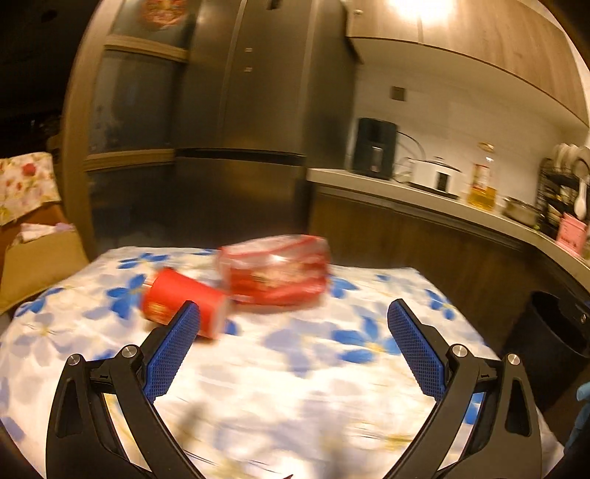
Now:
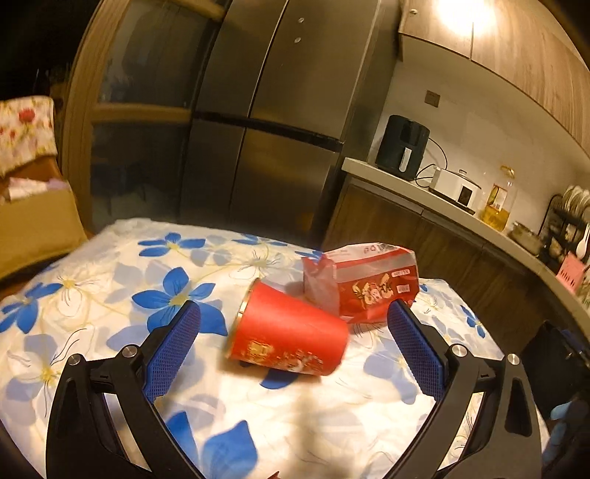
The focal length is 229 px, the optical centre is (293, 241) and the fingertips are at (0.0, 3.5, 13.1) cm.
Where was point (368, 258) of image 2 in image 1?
[273, 249]
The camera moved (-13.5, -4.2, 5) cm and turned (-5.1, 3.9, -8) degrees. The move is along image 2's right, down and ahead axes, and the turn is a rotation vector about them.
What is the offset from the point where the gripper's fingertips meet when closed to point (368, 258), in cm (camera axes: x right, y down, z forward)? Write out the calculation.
Same point in image 1: (273, 249)
Lens distortion: small
With the camera's turn undone = (273, 249) rotated by (5.1, -3.9, 8) degrees = (258, 225)
Parallax in x = 258 - 368 = -110 px
Pixels from centre = 258 - 293 = -35 px
Depth = (focal length · move right - pixels from centre · move ahead) / parallax = (229 · (-13.5) - (-35) · 5) / (-110) = (-3091.5 - (-175)) / (-110) = -2916.5 / (-110) = 26.5 cm
Right of the camera ≈ 9.0 cm
Down from the camera ≈ 2.1 cm
From the fingertips = (right, down, depth) - fingertips = (9.0, 2.1, 26.5) - (0.0, 3.5, 13.1) = (9.0, -1.4, 13.4) cm
If I closed now, would that point be between the fingertips? no
